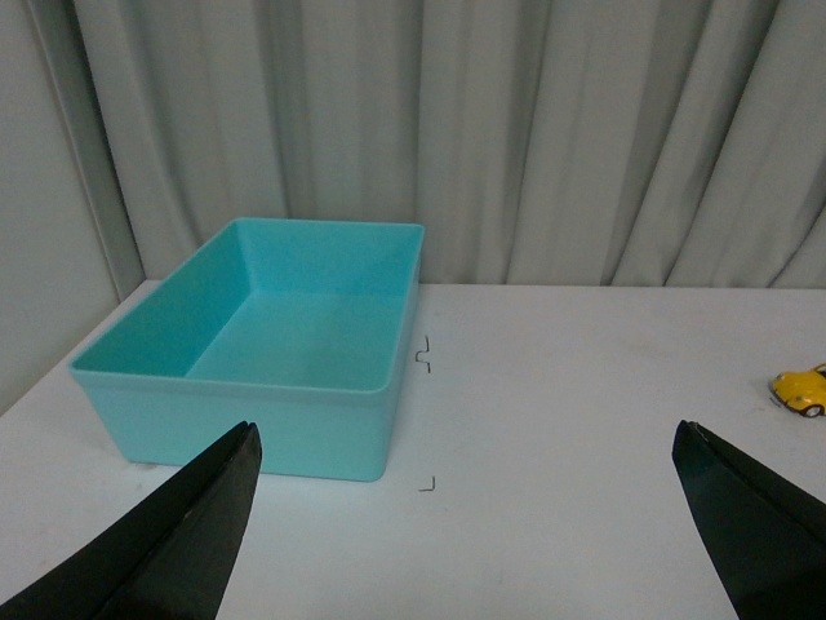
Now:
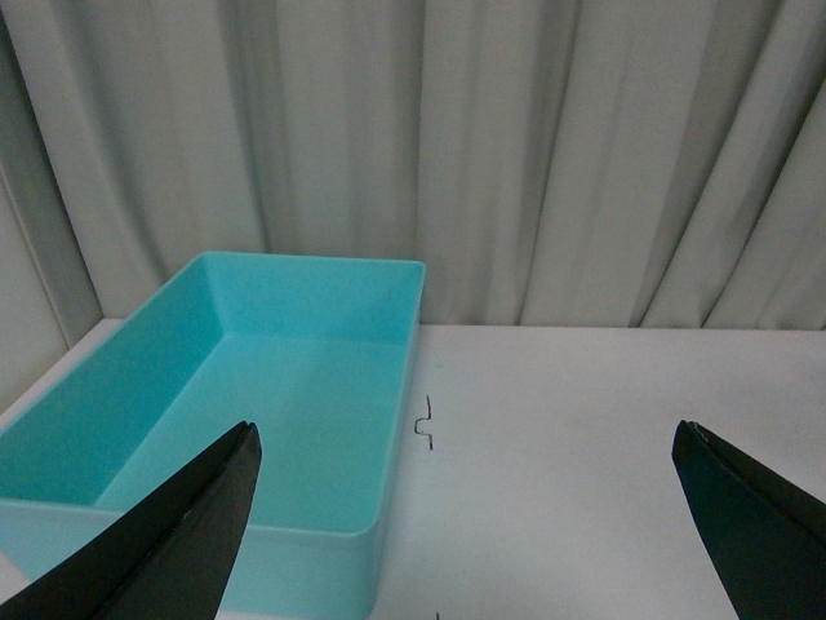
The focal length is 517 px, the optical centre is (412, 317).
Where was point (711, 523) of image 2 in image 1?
on the gripper
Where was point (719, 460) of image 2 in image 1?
on the gripper
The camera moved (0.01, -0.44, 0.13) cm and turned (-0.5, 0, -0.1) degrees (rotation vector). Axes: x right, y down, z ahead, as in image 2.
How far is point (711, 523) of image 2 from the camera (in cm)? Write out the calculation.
Match in image 1: it moves with the camera, so can't triangulate
Estimated depth: about 9.0 cm
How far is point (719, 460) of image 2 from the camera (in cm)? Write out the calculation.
Match in image 1: it moves with the camera, so can't triangulate
Estimated depth: about 8.8 cm
